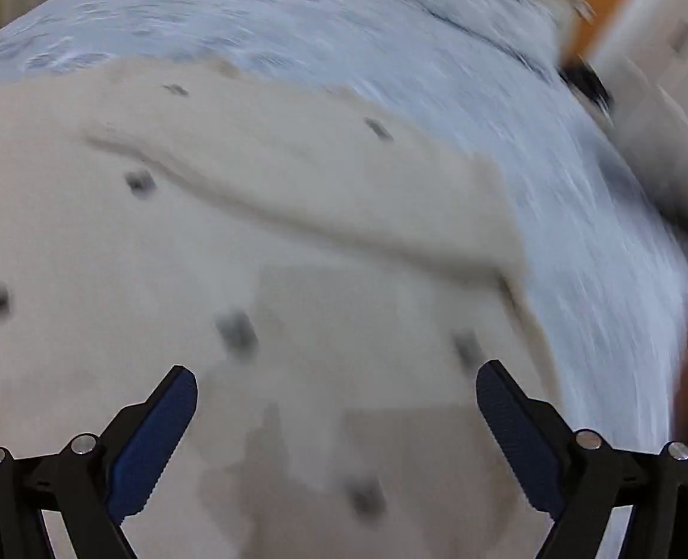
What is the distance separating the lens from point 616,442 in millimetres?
267

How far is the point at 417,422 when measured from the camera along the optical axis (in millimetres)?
211

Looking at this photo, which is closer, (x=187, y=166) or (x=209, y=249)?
(x=209, y=249)

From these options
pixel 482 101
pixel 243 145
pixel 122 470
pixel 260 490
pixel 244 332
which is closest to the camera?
pixel 122 470

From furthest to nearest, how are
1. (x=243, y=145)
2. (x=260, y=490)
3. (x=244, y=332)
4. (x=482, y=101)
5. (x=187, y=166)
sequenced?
1. (x=482, y=101)
2. (x=243, y=145)
3. (x=187, y=166)
4. (x=244, y=332)
5. (x=260, y=490)

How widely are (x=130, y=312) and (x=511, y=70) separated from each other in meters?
1.109

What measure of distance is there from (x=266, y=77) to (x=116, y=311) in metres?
0.318

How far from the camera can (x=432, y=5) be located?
0.940m

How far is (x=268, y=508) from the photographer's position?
158 mm

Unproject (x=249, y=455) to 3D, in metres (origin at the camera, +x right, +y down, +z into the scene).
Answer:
(-0.049, 0.093, 0.172)

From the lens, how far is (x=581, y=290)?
0.369 m

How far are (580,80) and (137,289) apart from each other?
2.359m

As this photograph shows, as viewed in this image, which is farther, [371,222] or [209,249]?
[371,222]

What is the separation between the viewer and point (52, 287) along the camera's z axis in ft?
0.570

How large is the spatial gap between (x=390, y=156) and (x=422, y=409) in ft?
0.839

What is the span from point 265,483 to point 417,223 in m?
0.243

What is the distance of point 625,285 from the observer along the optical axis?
0.432m

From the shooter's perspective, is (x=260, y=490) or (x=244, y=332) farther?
(x=244, y=332)

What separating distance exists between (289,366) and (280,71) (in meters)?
0.354

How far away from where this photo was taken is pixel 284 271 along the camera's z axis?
0.245 m

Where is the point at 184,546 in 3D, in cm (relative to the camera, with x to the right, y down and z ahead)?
(-7.8, 13.5, 13.4)

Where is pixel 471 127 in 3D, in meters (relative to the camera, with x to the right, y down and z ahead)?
(0.190, -0.222, 0.487)

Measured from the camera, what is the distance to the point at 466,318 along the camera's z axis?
279 mm
